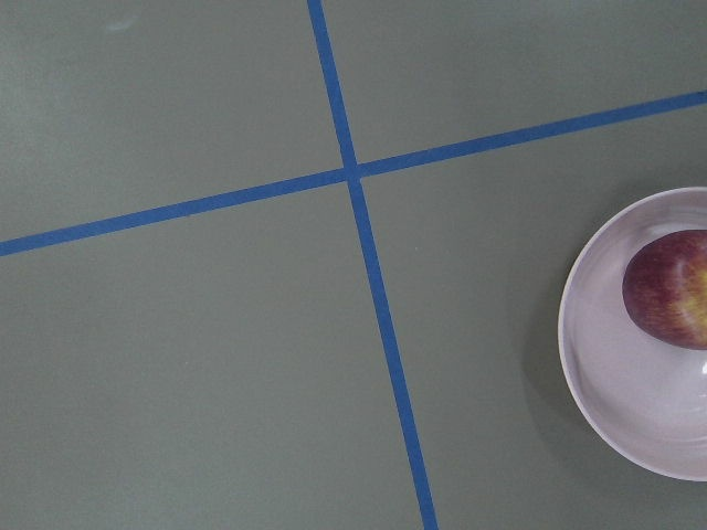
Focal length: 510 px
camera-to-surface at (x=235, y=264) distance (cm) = 37.2
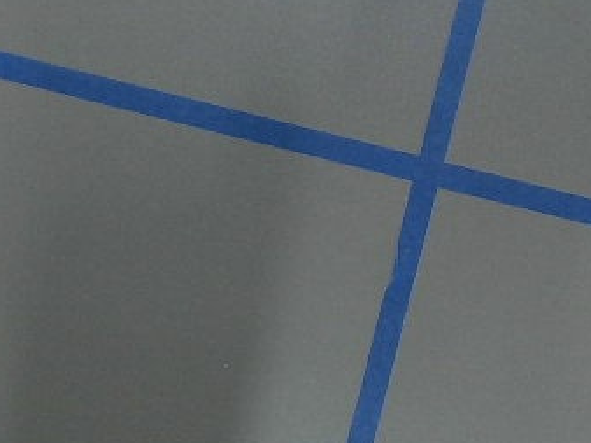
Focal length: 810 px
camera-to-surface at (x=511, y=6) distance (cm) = 30.4
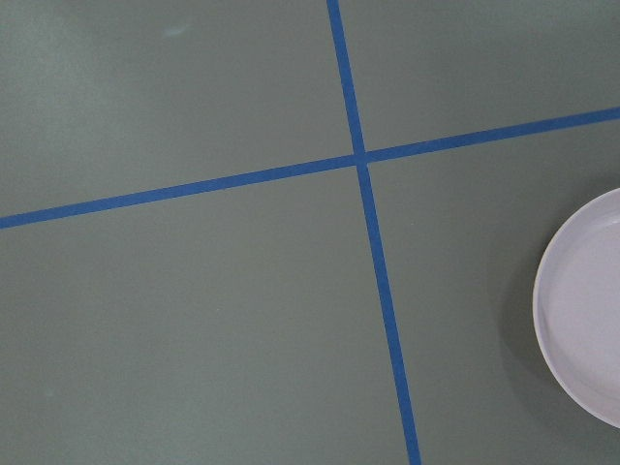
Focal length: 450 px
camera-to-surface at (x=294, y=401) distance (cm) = 38.7
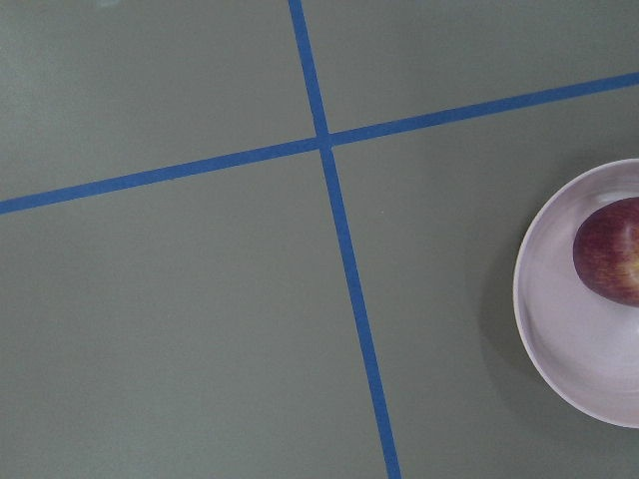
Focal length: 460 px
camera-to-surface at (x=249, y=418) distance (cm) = 36.1
